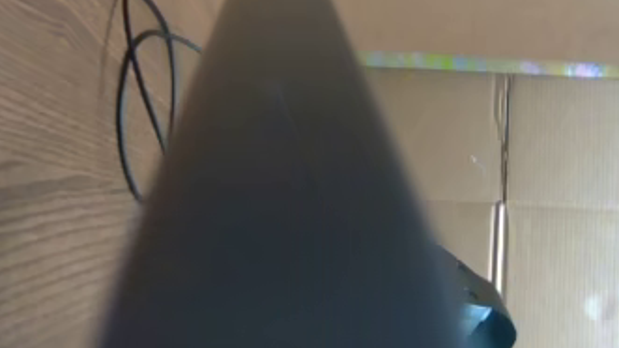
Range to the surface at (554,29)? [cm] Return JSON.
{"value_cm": 83.5}
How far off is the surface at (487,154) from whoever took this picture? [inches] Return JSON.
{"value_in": 40.5}
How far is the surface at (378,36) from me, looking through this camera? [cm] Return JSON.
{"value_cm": 89.4}
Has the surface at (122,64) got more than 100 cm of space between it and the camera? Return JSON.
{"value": false}
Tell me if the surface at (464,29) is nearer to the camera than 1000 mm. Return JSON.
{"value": true}
